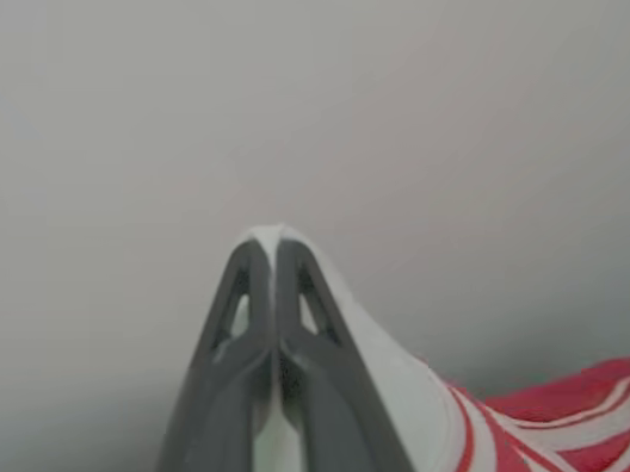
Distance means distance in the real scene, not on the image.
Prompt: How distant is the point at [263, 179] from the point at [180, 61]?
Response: approximately 9.2 cm

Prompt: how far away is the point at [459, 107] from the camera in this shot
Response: approximately 35.1 cm

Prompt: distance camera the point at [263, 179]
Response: approximately 35.5 cm

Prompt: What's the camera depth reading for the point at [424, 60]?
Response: approximately 32.2 cm

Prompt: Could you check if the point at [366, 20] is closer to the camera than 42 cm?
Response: yep

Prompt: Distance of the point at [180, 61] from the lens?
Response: approximately 29.2 cm

